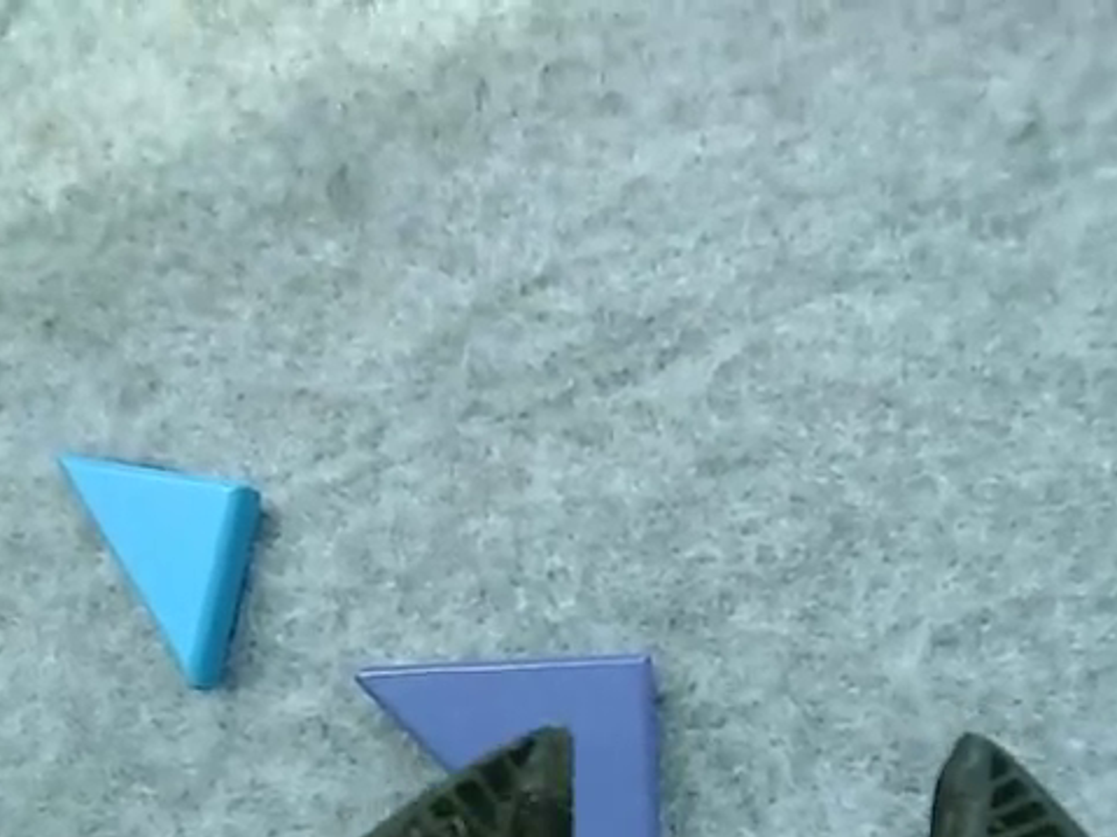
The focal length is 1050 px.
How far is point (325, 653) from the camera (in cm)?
17.6
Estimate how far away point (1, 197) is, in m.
0.198
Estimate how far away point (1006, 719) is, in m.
0.162
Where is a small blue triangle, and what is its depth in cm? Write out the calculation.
Location: (180, 535)
Edges: (128, 577), (257, 501)
Size in pixels = sqrt((257 - 128)^2 + (577 - 501)^2) = 150 px
Actual size: about 2.4 cm
Distance = focal length * actual size / size in pixels = 1050 * 2.4 / 150 = 16.8 cm
